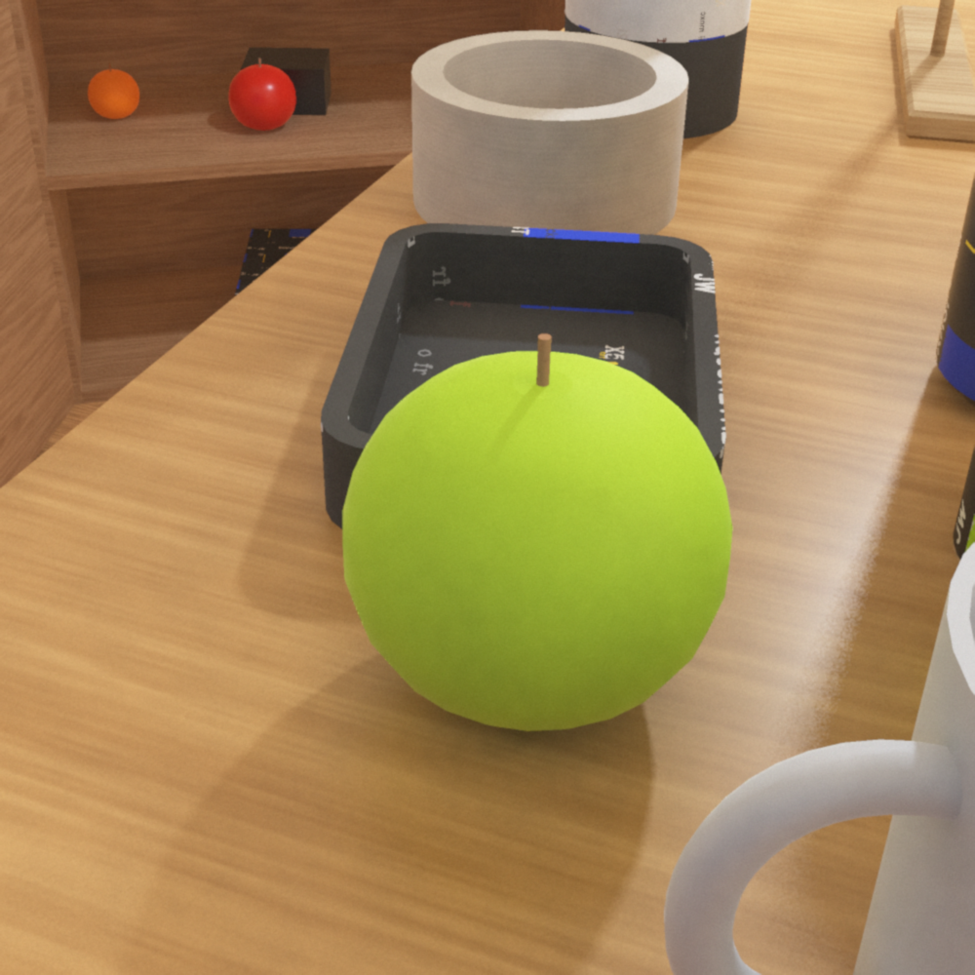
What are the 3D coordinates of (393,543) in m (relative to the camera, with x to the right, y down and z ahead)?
(-0.018, 0.010, 0.270)

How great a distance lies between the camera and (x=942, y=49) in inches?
25.55

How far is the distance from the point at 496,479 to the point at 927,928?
106 mm

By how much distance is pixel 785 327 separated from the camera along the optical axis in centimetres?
45.8

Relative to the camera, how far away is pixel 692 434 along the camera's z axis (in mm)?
286

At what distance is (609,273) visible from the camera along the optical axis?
0.452m

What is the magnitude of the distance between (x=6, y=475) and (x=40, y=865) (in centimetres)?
137.9

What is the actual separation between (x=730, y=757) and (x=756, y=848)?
109 millimetres

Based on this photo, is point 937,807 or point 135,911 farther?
point 135,911

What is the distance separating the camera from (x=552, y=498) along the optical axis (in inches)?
10.27

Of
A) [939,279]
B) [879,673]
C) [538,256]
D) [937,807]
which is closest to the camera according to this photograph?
[937,807]

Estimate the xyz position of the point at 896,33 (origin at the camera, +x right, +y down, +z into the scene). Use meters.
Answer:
(0.200, -0.222, 0.705)

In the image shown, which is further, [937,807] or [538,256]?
[538,256]

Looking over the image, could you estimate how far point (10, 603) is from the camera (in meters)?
0.337

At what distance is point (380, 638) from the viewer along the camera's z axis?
0.283 meters

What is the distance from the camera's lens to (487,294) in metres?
0.460

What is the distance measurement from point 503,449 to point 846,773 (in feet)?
0.324

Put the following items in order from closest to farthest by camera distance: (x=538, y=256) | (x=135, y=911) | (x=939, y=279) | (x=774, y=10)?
(x=135, y=911), (x=538, y=256), (x=939, y=279), (x=774, y=10)

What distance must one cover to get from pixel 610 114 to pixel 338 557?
0.665 ft

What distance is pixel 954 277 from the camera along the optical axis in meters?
0.414

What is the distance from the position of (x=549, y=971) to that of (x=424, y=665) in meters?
0.060

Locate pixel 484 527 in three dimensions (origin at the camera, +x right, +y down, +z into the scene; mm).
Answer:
(-1, 7, 261)
